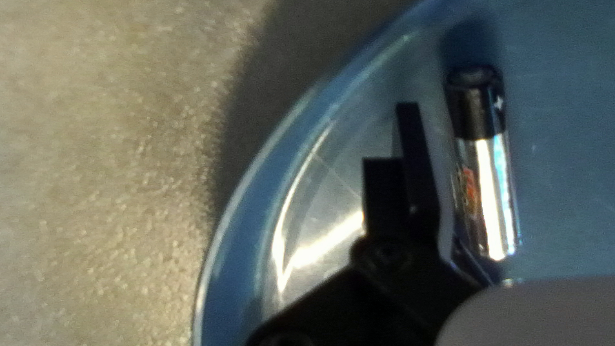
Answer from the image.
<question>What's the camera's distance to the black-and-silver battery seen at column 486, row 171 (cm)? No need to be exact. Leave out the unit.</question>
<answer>17</answer>
